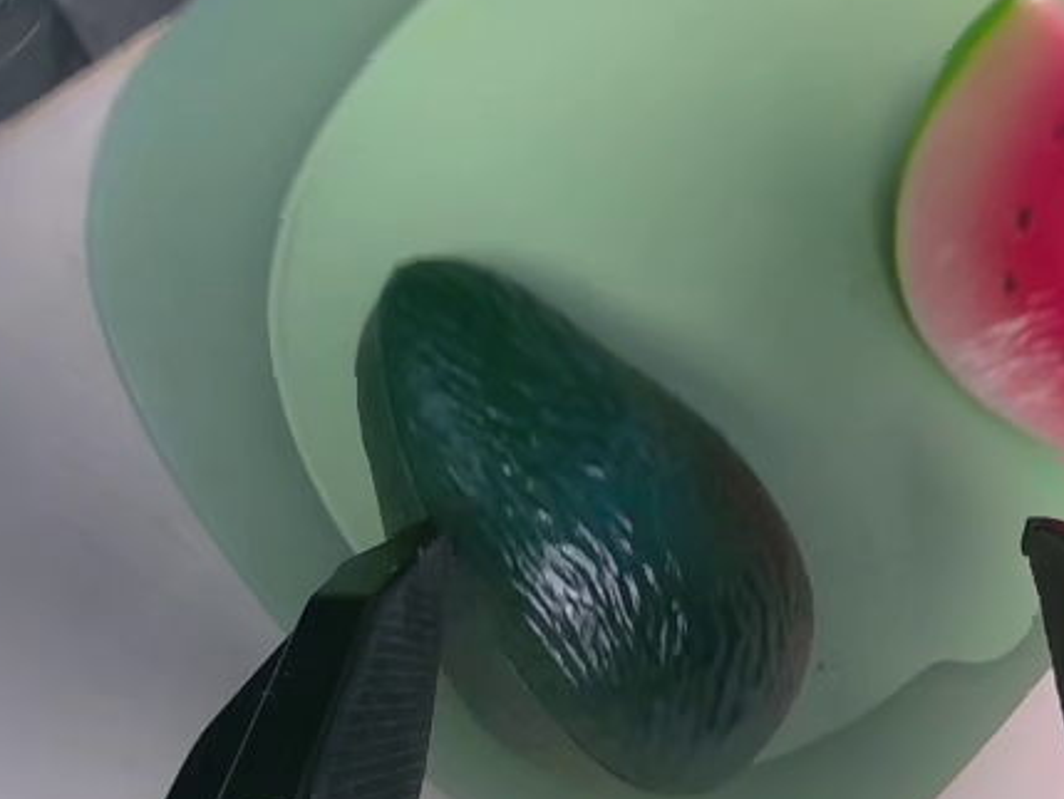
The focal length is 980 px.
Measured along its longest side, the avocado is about 4 inches.
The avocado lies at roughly 5 inches from the camera.
